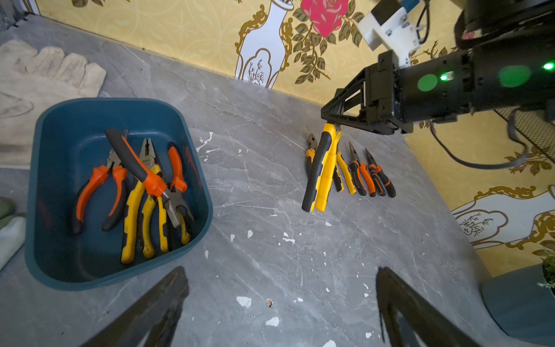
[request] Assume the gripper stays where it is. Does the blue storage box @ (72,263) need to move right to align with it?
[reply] Yes.
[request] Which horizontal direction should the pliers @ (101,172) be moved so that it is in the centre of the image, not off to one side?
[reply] Right.
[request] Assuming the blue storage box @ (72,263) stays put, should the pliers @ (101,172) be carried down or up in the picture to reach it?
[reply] Down.
